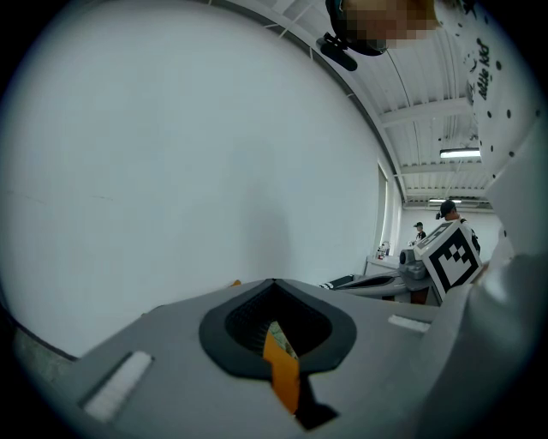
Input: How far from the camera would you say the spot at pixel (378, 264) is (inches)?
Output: About 48.4in.
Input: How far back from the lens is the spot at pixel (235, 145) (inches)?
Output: Somewhere near 19.1in.
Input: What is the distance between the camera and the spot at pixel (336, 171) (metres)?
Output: That's 0.882m.
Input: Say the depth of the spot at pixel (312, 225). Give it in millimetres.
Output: About 757mm.
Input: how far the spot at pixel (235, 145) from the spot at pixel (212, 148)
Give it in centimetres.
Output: 9.8cm
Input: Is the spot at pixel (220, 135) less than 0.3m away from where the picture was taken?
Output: No
